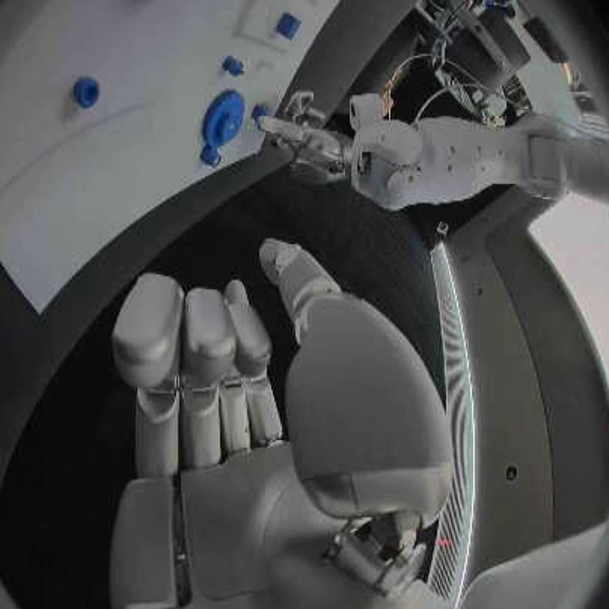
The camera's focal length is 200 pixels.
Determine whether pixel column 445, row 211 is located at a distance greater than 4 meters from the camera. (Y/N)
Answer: N.
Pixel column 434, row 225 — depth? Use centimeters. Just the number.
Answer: 231.5
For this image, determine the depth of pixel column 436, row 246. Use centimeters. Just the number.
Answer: 241.4
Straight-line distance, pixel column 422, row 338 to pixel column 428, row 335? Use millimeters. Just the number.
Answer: 140
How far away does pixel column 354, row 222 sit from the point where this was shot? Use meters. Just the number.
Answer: 1.414
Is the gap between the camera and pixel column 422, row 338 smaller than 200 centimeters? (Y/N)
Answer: Y.
